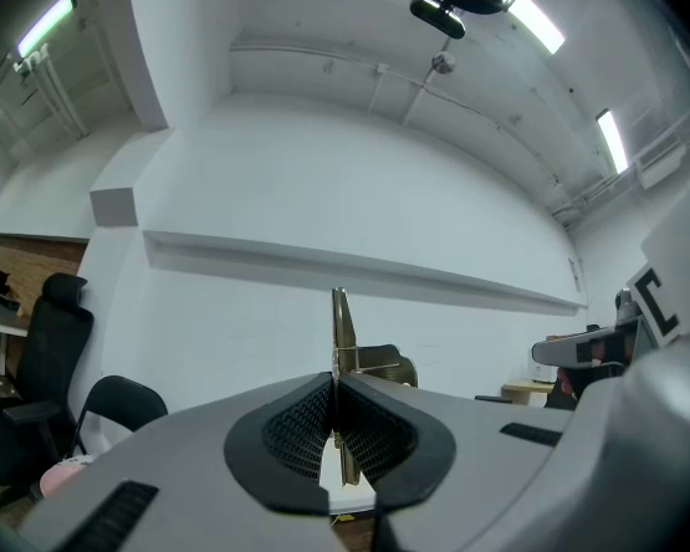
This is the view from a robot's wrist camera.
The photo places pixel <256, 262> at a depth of 931 mm.
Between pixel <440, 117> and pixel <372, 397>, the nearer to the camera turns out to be pixel <372, 397>.
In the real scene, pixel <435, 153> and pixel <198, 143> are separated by 1988 mm, point to point.
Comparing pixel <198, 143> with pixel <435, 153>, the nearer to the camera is pixel <198, 143>.
